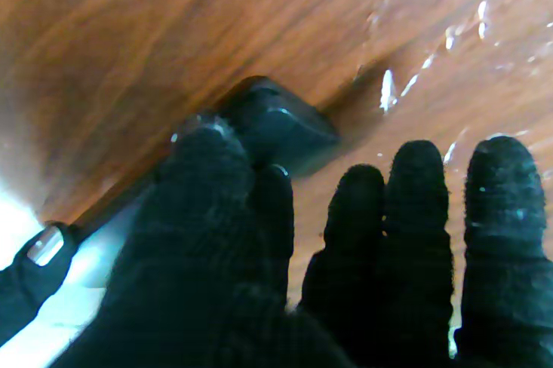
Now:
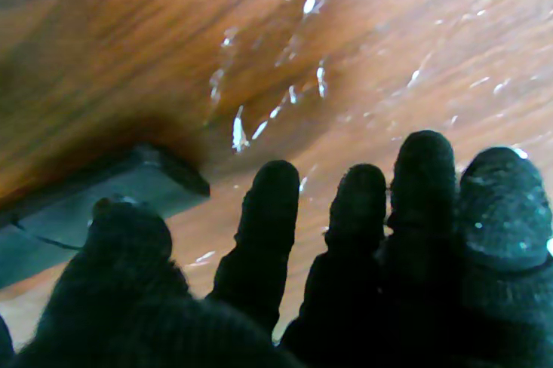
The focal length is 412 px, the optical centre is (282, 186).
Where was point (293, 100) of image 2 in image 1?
[449, 46]
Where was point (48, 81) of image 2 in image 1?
[214, 38]
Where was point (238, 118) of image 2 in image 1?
[388, 71]
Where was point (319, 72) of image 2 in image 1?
[481, 7]
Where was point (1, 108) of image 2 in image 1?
[173, 70]
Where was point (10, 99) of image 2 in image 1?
[180, 60]
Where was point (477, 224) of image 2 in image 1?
on the gripper
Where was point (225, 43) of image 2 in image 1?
out of view
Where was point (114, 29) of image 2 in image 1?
out of view
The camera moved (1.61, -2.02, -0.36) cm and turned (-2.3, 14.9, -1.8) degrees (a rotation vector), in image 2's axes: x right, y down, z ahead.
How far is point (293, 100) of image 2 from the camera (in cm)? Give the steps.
Match in image 1: (449, 46)
Lens distortion: small
Without the rotation = (449, 46) rotated by (2.3, -14.9, 1.8) degrees = (339, 41)
Shift in y = 41 - 100 = -59 px
Pixels from centre = 41 - 186 = -145 px
Depth = (focal length * move down - pixels from centre * move ahead) / shift = (412 * (-2.02) - (-145) * (-0.36)) / (-59) = (-832.24 - 52.2) / (-59) = -884.44 / (-59) = 15.0 cm
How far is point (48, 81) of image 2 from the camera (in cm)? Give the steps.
Match in image 1: (214, 38)
Lens distortion: small
Without the rotation = (214, 38) rotated by (2.3, -14.9, 1.8) degrees = (100, 2)
Shift in y = 2 - 81 = -79 px
Pixels from centre = 2 - 186 = -184 px
Depth = (focal length * move down - pixels from centre * move ahead) / shift = (412 * (-2.02) - (-184) * (-0.36)) / (-79) = (-832.24 - 66.24) / (-79) = -898.48 / (-79) = 11.4 cm
